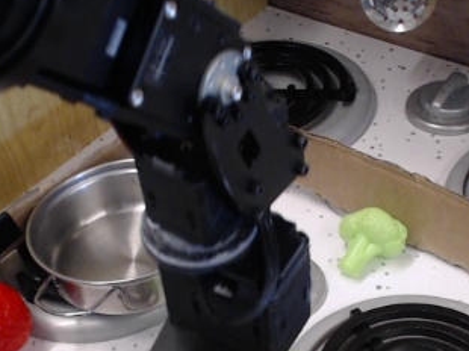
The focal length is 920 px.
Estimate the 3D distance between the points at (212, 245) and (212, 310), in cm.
3.2
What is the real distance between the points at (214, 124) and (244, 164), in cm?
2.5
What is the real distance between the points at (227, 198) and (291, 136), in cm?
2.8
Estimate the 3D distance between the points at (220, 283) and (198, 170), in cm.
4.5
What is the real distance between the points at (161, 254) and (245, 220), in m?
0.031
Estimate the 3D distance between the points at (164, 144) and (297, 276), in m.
0.064
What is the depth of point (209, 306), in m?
0.317
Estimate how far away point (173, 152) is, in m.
0.279
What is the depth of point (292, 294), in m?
0.312
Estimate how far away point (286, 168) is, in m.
0.296
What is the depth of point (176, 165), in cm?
27.5
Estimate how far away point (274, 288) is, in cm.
29.4
